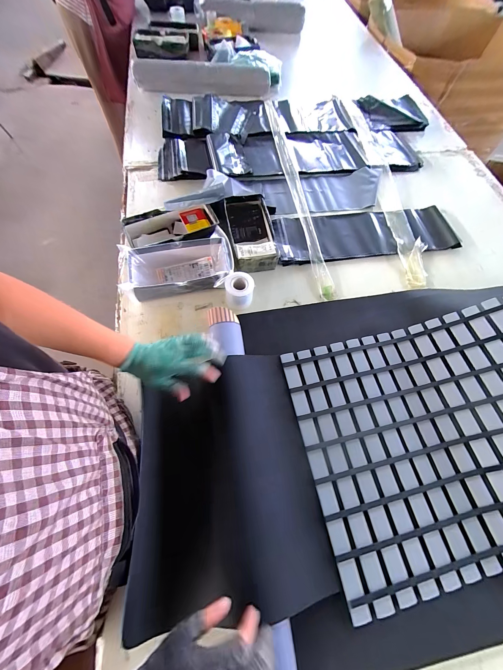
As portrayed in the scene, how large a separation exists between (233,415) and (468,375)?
0.492 m

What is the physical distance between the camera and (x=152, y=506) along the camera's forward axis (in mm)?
449

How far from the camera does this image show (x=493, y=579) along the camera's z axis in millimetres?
408

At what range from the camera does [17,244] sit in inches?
55.33

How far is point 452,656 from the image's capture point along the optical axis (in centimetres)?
37.5

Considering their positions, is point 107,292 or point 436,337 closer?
point 436,337

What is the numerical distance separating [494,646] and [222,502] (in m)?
0.457

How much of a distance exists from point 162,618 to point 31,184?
6.563 feet

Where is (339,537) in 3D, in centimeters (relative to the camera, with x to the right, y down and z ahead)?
(14.6, 33.7, 42.0)

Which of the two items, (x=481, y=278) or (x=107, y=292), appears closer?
(x=481, y=278)

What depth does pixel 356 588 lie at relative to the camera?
15.56 inches

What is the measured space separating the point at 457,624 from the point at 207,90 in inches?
58.96

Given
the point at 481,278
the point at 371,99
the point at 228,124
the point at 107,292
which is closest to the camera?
the point at 481,278

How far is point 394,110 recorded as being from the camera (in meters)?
0.970

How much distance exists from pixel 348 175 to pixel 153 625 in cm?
115.2

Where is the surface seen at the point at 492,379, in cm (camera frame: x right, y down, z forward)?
(48.5, 9.1, 50.9)

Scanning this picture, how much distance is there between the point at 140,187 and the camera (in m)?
0.727

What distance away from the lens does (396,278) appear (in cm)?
67.8

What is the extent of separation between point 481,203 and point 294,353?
2.798ft

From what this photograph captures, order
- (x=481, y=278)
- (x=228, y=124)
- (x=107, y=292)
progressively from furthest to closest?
(x=107, y=292) → (x=228, y=124) → (x=481, y=278)

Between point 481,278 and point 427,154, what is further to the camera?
point 427,154

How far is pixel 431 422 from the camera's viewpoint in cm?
50.7

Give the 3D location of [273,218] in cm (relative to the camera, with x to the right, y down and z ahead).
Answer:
(6.3, -34.1, 73.8)
